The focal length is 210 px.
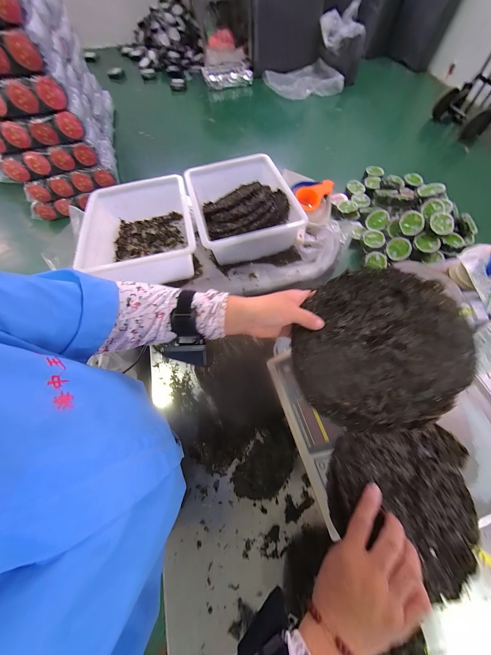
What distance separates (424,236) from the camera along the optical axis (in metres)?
1.609

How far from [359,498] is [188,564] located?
0.493 metres

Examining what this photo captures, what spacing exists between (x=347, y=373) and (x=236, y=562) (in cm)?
56.2

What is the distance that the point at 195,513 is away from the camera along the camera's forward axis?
0.529 meters

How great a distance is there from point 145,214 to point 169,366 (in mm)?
537

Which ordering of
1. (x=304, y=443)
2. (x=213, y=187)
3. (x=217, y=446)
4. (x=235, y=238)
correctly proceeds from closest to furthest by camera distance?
(x=304, y=443) < (x=235, y=238) < (x=217, y=446) < (x=213, y=187)

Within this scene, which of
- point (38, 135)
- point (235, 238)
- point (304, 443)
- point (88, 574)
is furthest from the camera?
point (38, 135)

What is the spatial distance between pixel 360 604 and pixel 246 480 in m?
0.374

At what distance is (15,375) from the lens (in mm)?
170

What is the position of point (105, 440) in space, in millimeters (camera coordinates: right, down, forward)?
(-139, 113, 210)

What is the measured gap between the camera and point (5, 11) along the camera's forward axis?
46.08 inches

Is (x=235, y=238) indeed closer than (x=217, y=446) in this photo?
Yes

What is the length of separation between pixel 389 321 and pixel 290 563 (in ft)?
1.982

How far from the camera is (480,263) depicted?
73.9 cm

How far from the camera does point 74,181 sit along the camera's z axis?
1832 mm

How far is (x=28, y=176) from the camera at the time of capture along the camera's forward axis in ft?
5.483

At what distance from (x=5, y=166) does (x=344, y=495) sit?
2.802m

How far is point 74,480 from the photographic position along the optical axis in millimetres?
179

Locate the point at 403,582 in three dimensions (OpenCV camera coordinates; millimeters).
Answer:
(159, 256, 211)

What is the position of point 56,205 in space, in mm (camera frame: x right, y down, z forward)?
(-1734, -1117, 1933)

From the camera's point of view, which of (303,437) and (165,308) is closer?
(165,308)

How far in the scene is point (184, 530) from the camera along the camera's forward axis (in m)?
0.514

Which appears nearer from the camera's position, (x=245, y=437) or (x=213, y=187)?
(x=245, y=437)
